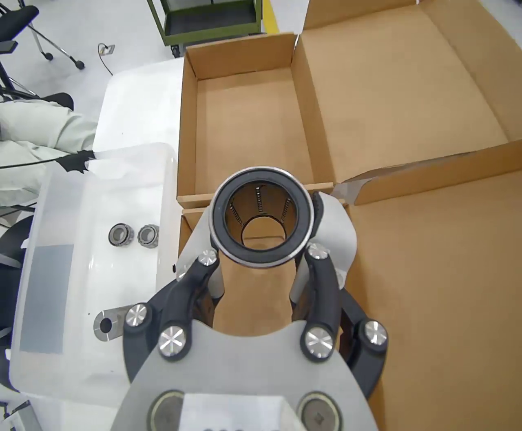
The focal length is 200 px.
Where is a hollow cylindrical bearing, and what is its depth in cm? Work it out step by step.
Location: (120, 234)
Edges: (108, 234), (133, 234)
Apparent span = 133 - 108 = 25 px
True span ~ 4.0 cm
Distance from the camera = focal length * true span / apparent span = 200 * 4.0 / 25 = 32.0 cm
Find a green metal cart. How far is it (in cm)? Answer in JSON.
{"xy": [207, 20], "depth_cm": 125.0}
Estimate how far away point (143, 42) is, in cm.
144.2
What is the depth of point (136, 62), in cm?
137.0
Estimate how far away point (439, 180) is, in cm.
16.5
